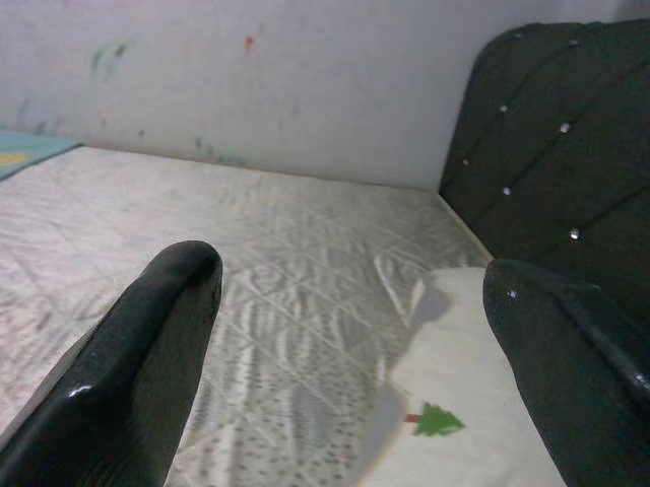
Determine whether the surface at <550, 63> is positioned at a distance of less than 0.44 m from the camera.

no

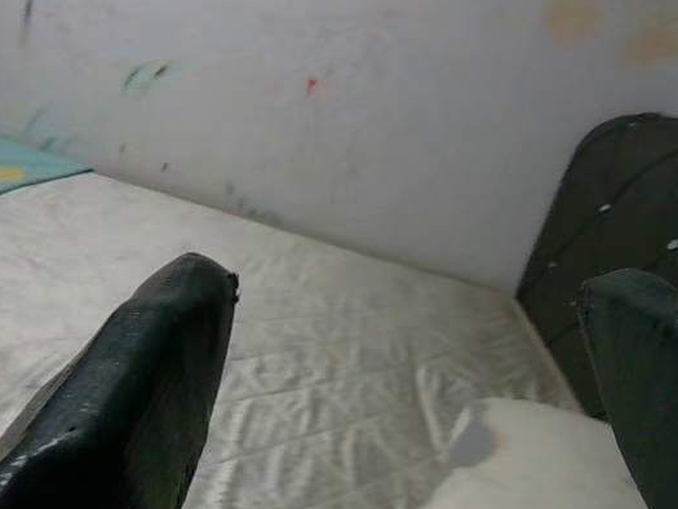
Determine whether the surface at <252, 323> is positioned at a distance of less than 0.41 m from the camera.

no

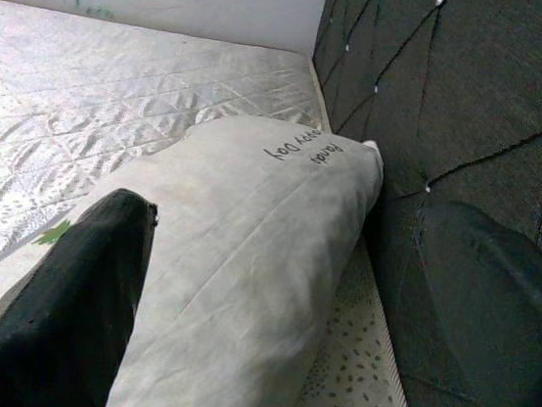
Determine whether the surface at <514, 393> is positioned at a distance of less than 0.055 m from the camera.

no

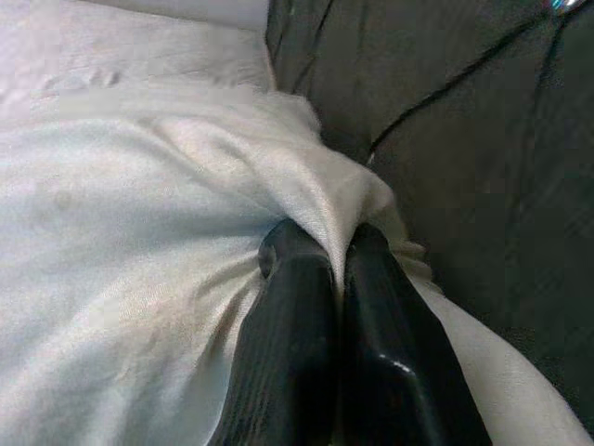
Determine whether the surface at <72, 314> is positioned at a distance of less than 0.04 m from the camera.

no

